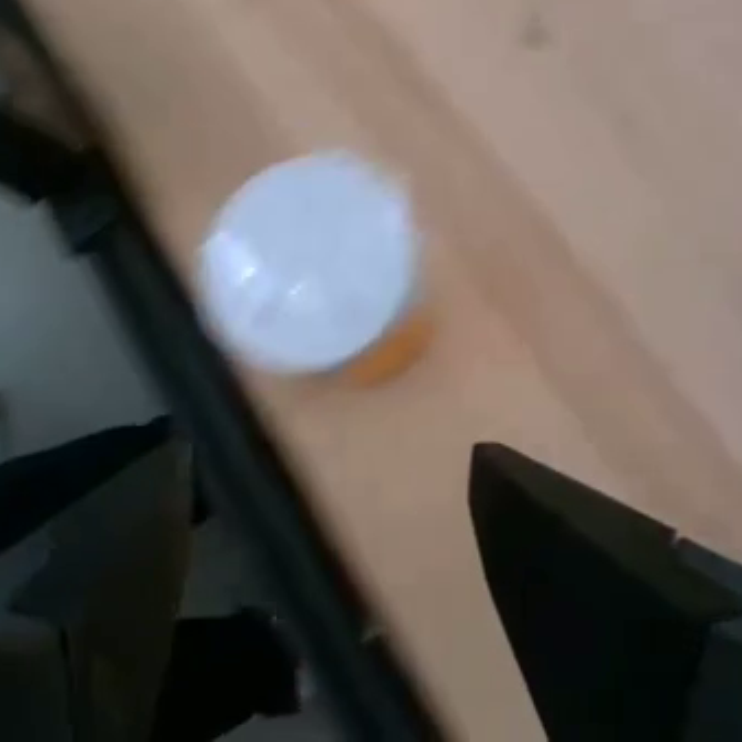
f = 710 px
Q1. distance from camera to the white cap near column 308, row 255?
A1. 141 mm

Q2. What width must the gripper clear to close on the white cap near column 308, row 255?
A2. 46 mm

